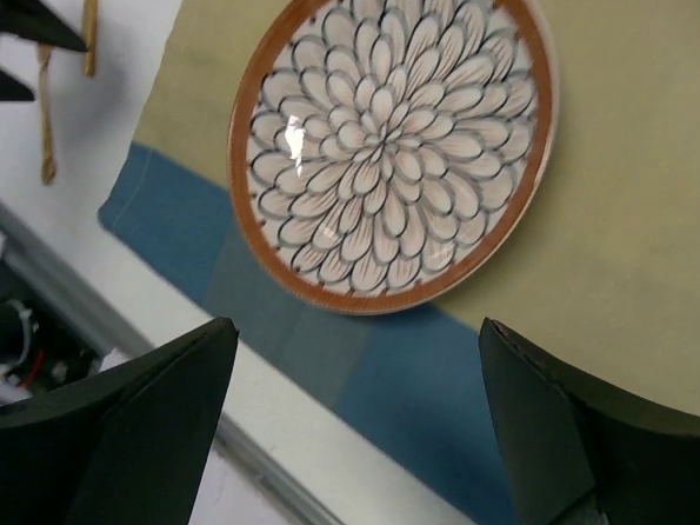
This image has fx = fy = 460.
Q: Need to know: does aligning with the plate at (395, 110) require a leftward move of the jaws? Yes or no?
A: No
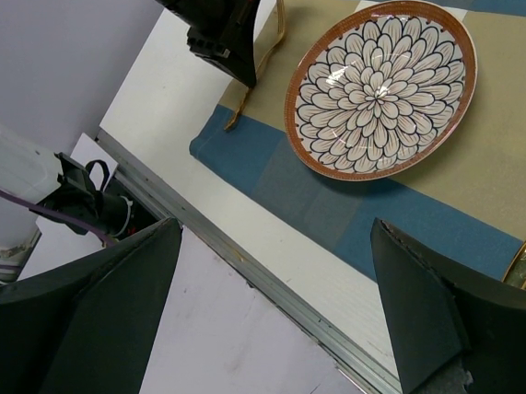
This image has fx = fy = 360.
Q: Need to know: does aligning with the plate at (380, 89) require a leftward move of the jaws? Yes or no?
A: No
